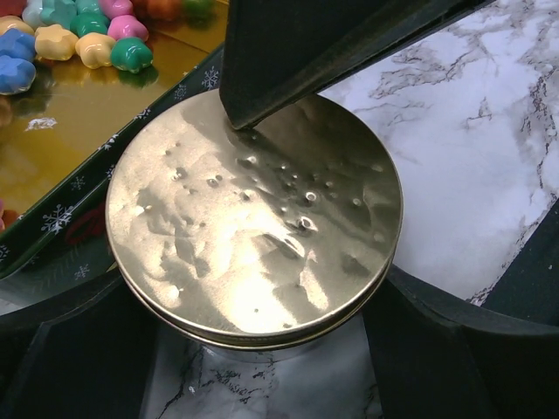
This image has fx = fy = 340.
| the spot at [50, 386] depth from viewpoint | 63mm. |
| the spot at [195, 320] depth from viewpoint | 77mm. |
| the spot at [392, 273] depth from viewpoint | 110mm. |
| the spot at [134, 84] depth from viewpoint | 201mm. |
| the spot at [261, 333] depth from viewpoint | 76mm. |
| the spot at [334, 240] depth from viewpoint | 88mm. |
